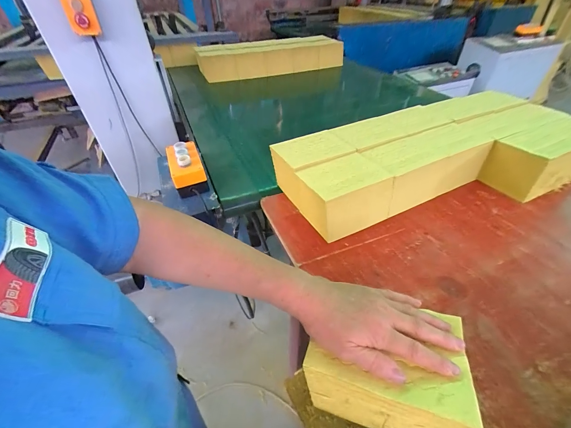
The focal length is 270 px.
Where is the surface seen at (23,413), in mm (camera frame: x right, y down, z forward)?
(-141, 107, 143)

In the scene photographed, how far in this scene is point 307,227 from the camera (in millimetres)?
588

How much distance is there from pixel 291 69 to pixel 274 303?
144.1cm

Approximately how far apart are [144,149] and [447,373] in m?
1.152

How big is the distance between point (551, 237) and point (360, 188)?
0.430 meters

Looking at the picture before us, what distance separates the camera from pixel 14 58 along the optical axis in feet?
4.227

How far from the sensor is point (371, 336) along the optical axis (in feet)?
0.885

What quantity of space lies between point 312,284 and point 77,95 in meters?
1.054

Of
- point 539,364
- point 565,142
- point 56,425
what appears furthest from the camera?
point 565,142

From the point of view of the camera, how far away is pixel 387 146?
0.627 m

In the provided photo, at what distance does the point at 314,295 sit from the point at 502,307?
14.05 inches

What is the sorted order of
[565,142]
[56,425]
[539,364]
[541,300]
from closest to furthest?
[56,425], [539,364], [541,300], [565,142]

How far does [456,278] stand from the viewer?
0.479 metres

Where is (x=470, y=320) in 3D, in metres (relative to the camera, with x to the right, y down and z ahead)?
(0.290, 0.168, 0.419)

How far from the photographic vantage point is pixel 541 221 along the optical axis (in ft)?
1.954

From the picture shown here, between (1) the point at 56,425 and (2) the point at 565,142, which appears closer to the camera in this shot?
(1) the point at 56,425

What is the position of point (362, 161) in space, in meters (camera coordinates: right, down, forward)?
(0.166, -0.113, 0.572)

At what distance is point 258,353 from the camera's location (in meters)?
1.209

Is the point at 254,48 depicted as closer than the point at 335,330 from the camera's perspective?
No

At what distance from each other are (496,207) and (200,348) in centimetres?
123.3

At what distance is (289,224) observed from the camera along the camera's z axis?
2.020 ft

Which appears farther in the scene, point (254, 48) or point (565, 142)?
point (254, 48)

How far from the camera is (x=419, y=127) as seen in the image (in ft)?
2.284
